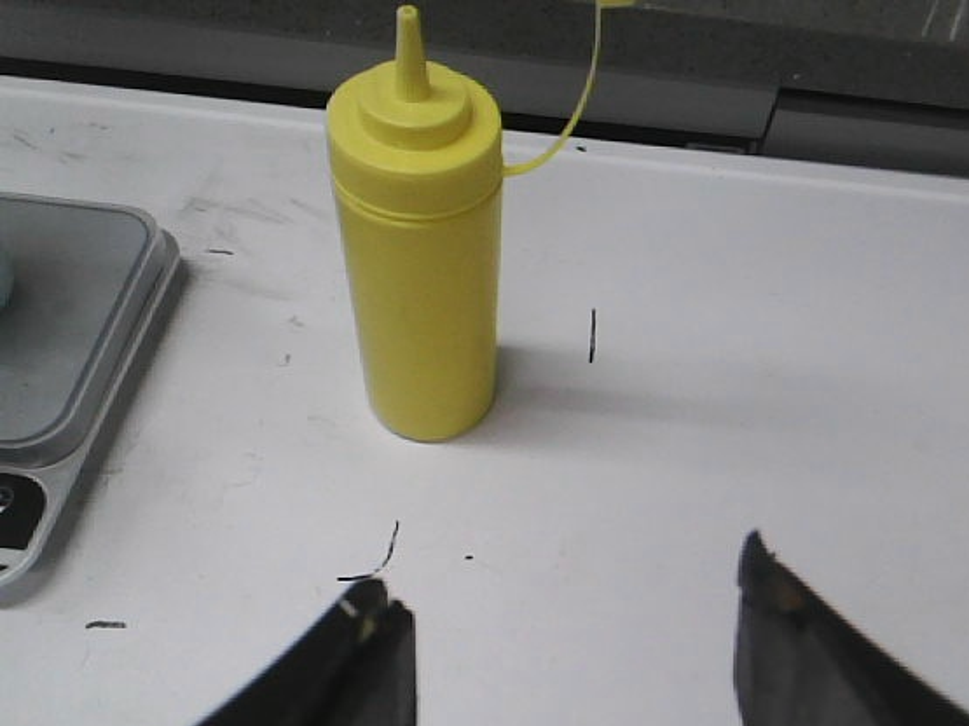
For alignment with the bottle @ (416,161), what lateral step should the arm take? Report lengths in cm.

5.0 centimetres to the left

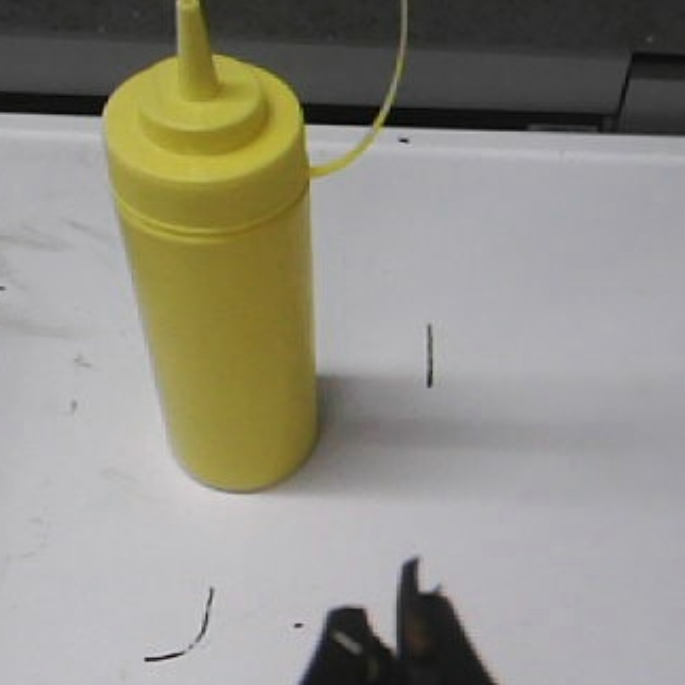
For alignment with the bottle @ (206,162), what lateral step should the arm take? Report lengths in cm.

5.2 centimetres to the left

